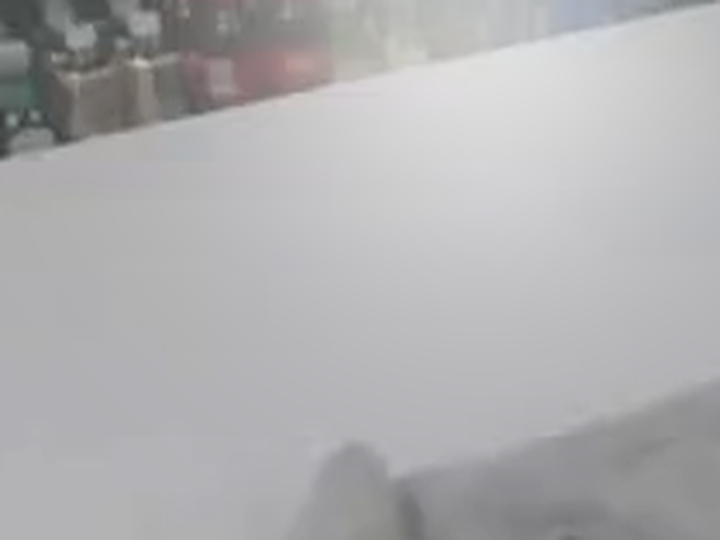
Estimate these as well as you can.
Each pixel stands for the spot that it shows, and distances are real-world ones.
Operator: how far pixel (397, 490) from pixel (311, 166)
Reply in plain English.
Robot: Pixel (397, 490) and pixel (311, 166) are 0.182 metres apart.
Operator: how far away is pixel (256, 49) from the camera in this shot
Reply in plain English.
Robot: In camera coordinates, pixel (256, 49) has a depth of 1.224 metres.
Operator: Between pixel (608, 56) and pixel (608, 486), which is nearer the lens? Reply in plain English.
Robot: Pixel (608, 486) and pixel (608, 56) differ in depth, and the closer of them is pixel (608, 486).
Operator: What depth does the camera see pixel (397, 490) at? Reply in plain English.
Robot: The distance between the camera and pixel (397, 490) comes out to 0.242 metres.
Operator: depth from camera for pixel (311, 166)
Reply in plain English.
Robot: Relative to the camera, pixel (311, 166) sits at a depth of 0.401 metres.
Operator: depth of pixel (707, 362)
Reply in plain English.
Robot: Pixel (707, 362) is at a depth of 0.293 metres.
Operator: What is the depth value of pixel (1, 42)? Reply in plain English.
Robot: Measured from the camera, pixel (1, 42) is 1.157 metres away.
